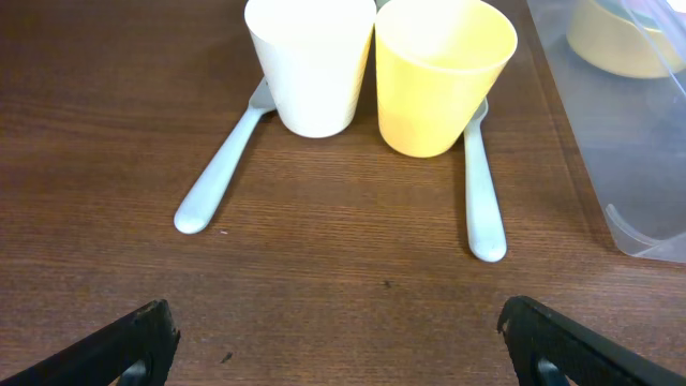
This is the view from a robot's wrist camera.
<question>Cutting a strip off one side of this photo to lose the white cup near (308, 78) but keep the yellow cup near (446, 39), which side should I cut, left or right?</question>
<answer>Left</answer>
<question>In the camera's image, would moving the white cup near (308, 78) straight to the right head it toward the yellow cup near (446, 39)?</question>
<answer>Yes</answer>
